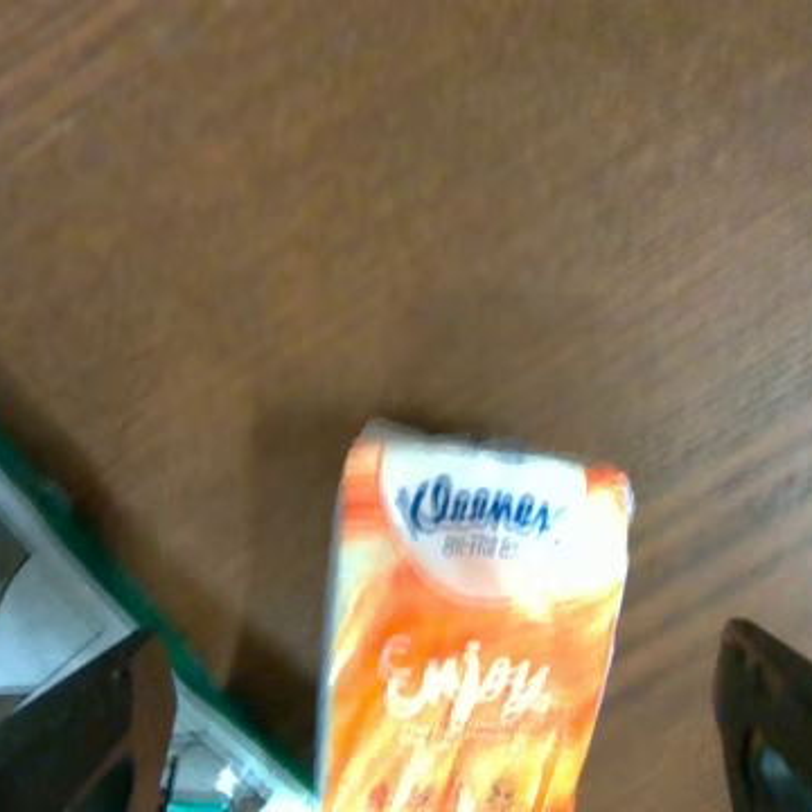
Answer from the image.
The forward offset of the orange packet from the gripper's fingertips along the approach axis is 1.3 inches.
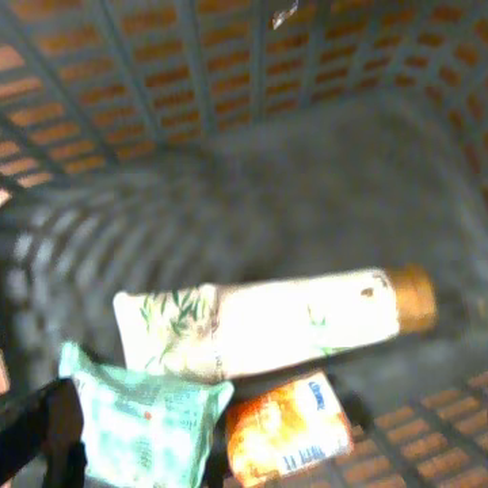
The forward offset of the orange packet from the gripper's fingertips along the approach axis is 5.0 inches.
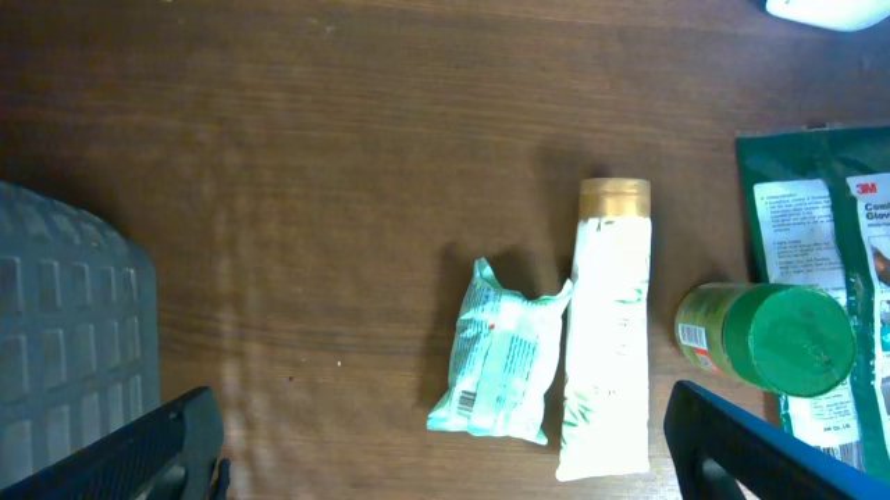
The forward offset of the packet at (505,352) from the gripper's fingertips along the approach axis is 6.9 inches.
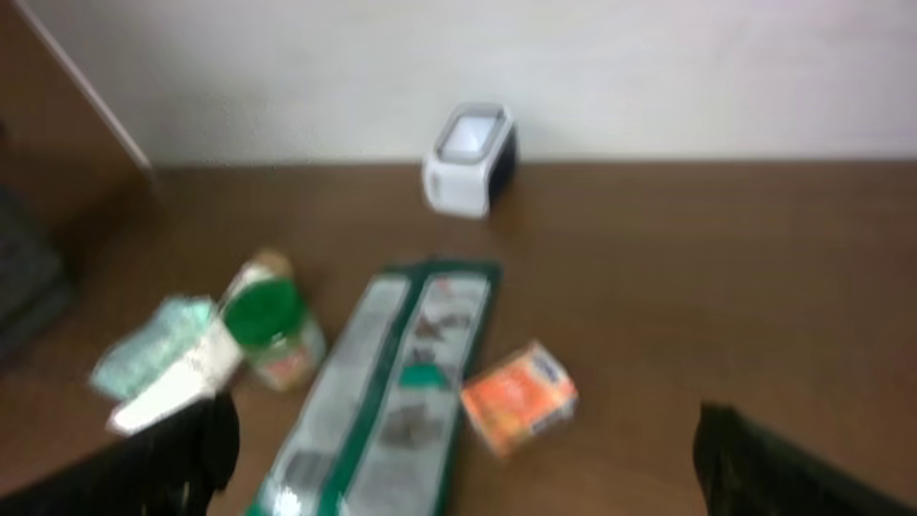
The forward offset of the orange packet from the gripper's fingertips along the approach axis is 7.5 inches.
